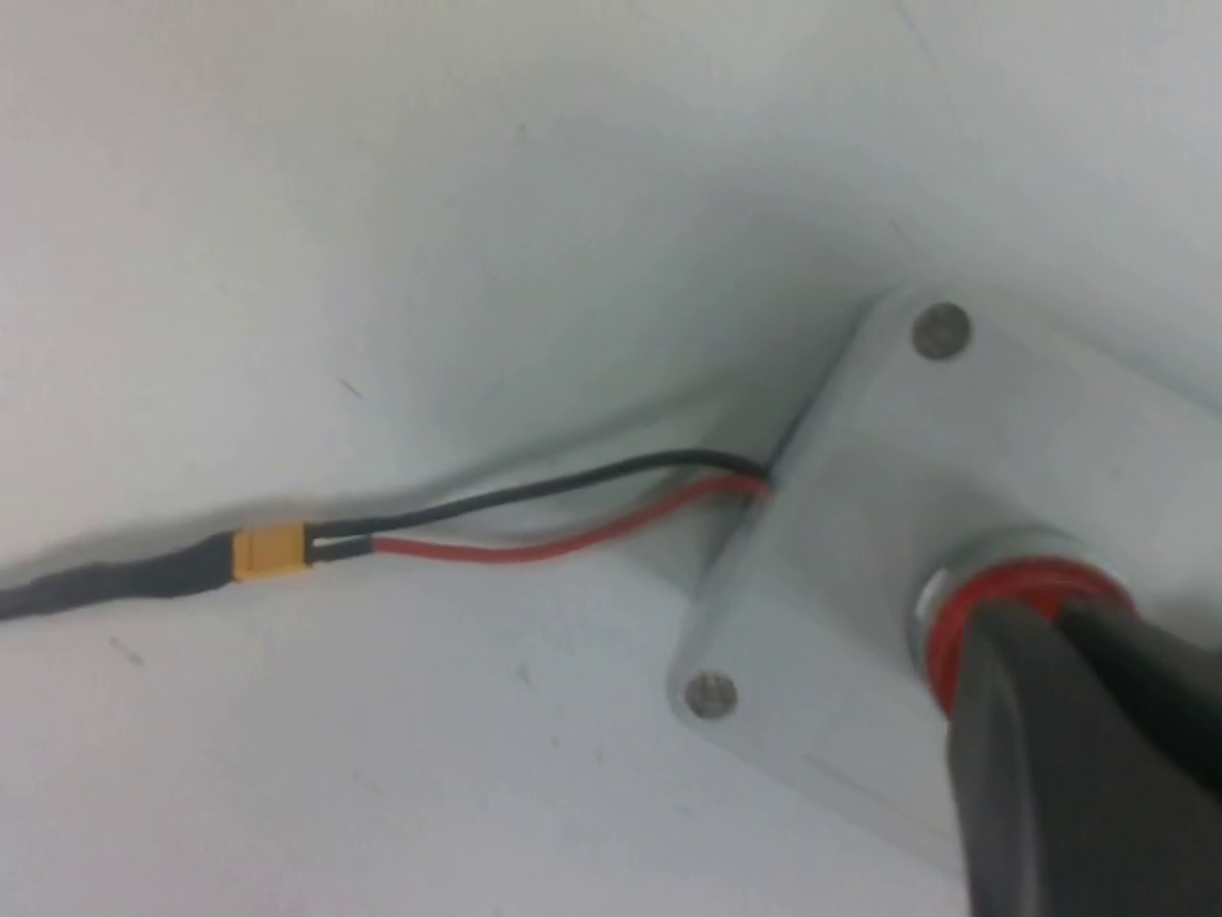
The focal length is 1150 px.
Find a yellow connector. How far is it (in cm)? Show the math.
Pixel: (273, 549)
Edges: (234, 557), (304, 546)
Size in the image = √((304 − 234)² + (557 − 546)²) = 71 px
Physical size ≈ 1.5 cm
Depth = focal length × physical size ÷ size in the image = 1150 × 1.5 ÷ 71 = 24.3 cm
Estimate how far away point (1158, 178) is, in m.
0.21
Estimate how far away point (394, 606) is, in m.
0.24
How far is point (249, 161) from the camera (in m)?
0.23
